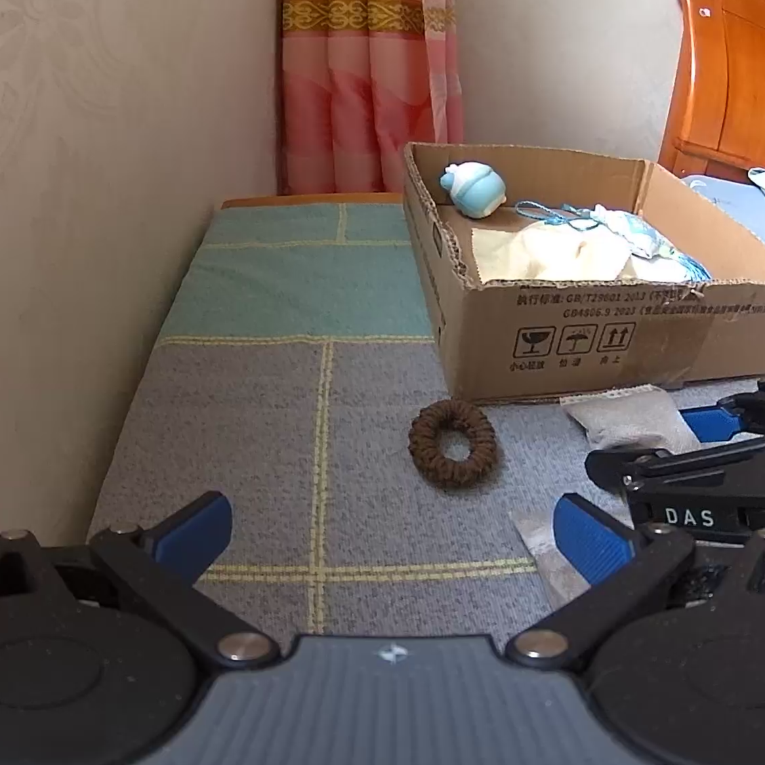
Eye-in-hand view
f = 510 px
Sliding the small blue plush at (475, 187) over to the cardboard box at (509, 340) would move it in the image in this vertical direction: down.
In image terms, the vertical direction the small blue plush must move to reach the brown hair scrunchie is down.
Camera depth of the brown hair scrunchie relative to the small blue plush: closer.
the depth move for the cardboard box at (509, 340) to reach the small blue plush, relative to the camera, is farther
